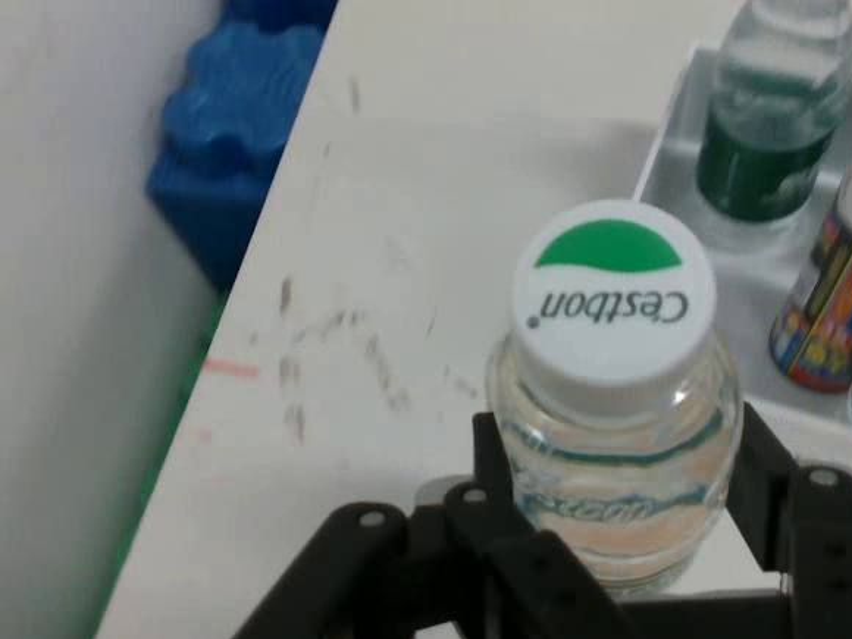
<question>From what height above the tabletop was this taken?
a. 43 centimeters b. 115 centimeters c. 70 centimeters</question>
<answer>a.</answer>
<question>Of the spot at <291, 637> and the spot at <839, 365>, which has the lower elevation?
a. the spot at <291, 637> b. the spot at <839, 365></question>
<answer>b.</answer>
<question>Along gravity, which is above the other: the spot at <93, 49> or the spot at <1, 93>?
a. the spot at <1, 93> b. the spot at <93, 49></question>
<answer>a.</answer>
